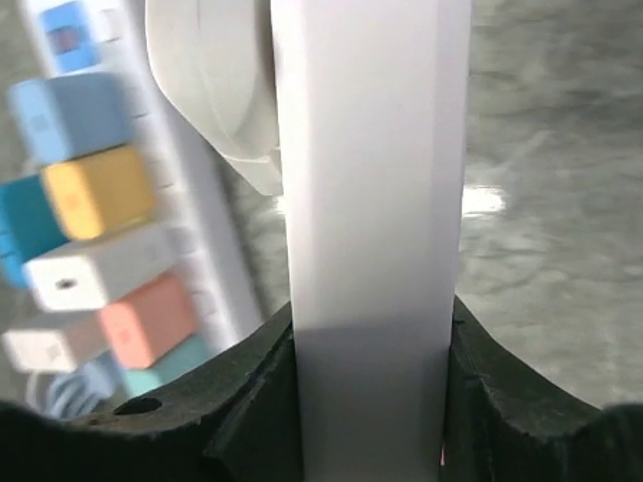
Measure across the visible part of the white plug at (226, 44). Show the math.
True size ~ 1.8 cm
Endpoints: (147, 45), (270, 44)
Size in the image = sqrt((270 - 147)**2 + (45 - 44)**2) = 123 px
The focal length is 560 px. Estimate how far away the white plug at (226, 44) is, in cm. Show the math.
Depth = focal length * true size / size in the image = 560 * 1.8 / 123 = 8.2 cm
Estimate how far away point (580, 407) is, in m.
0.077
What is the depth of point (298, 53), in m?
0.083
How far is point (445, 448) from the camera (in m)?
0.117
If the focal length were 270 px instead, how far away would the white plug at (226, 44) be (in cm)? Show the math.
Depth = focal length * true size / size in the image = 270 * 1.8 / 123 = 4.0 cm
